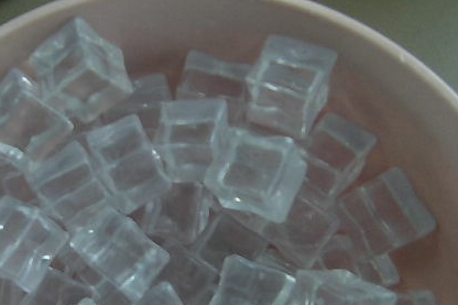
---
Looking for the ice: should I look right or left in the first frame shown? Left.
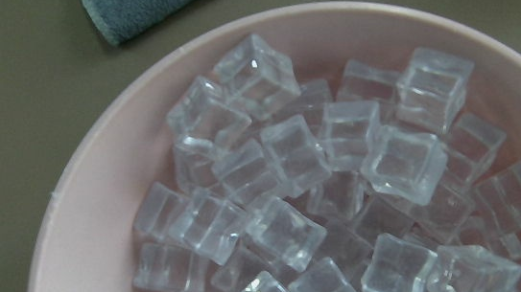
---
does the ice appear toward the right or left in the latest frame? Right.
